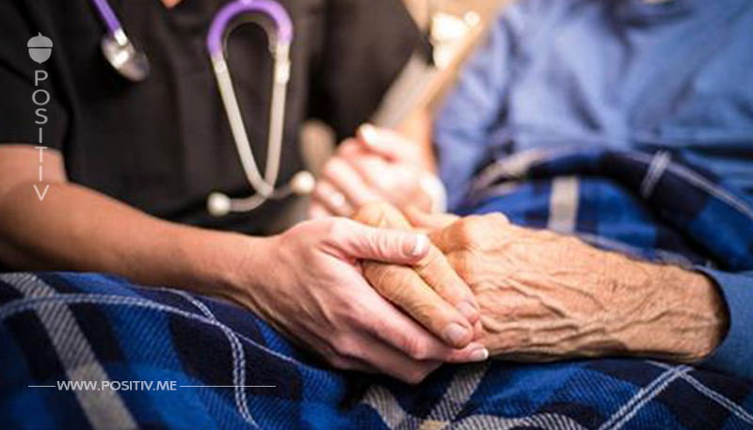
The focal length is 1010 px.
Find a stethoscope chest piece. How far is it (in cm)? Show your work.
Location: (125, 56)
Edges: (105, 36), (145, 78)
Apparent size = sqrt((145 - 105)^2 + (78 - 36)^2) = 58 px
True size ≈ 6.0 cm
Depth = focal length * true size / apparent size = 1010 * 6.0 / 58 = 104.5 cm
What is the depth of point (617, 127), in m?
1.216
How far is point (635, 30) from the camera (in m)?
1.243
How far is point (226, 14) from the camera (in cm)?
111.9
